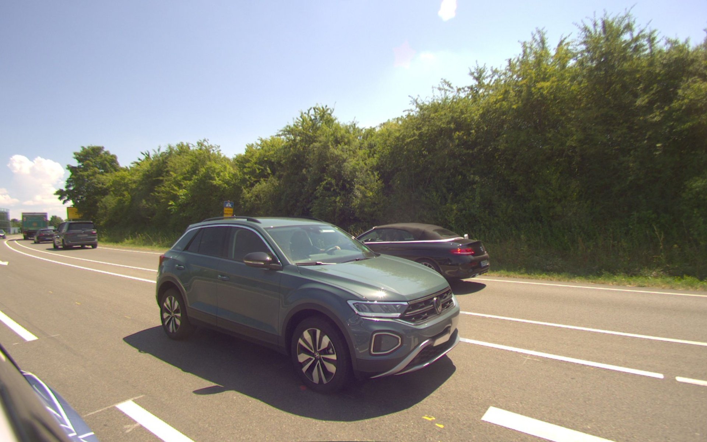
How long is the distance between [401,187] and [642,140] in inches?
332

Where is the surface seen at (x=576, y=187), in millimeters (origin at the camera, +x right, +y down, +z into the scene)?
(7572, -1045, 12173)

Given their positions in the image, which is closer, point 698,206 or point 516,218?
point 698,206

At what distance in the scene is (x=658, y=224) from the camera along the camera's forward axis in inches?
428

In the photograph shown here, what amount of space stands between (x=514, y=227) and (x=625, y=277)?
4.33 m

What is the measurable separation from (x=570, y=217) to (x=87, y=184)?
54384 mm

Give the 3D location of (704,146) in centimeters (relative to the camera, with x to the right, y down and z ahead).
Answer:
(1039, -209, 1071)

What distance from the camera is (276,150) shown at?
24624 mm

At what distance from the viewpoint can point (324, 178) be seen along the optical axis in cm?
1736

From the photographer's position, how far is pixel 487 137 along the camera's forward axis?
14995mm

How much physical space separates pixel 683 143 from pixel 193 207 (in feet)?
89.5

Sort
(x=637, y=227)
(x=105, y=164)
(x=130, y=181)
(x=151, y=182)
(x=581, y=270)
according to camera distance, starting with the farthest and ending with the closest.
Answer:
(x=105, y=164), (x=130, y=181), (x=151, y=182), (x=637, y=227), (x=581, y=270)

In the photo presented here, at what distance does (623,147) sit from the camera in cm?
1198

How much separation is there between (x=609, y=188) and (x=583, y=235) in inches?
138

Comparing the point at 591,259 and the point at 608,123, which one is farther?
the point at 608,123

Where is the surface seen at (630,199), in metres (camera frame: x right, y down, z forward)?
(9.00, -0.63, 11.70)

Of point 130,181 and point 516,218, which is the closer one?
point 516,218

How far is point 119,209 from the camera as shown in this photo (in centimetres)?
3987

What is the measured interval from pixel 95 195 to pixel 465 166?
166 ft

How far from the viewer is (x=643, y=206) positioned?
11.3 metres

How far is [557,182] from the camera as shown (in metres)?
12.3

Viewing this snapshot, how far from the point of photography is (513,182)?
14.3 metres

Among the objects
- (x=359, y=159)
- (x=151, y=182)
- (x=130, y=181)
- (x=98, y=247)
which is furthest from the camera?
(x=130, y=181)
